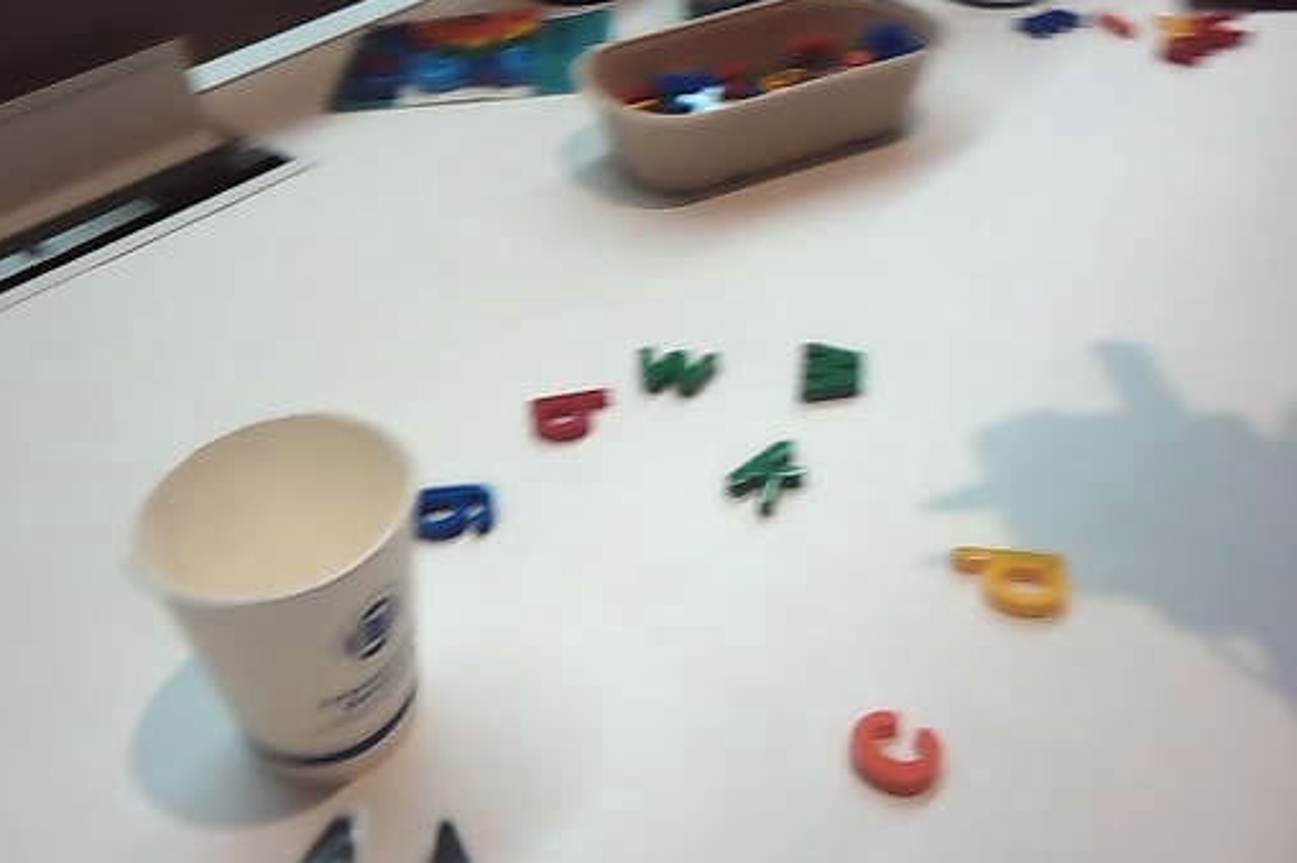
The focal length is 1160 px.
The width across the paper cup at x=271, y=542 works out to 2.5 in.
